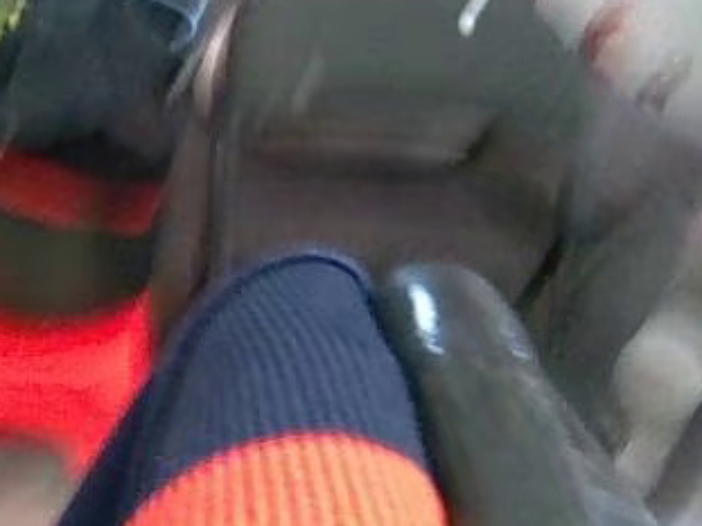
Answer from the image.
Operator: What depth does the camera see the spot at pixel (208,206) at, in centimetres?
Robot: 100.0 cm
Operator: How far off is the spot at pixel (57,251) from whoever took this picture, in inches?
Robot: 31.5 in
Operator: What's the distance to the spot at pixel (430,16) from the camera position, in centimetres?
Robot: 105.7 cm
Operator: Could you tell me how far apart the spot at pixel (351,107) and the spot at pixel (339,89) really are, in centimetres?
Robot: 2.3 cm
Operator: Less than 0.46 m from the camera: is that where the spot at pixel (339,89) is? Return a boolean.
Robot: False
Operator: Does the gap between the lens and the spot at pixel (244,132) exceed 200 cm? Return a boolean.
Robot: False
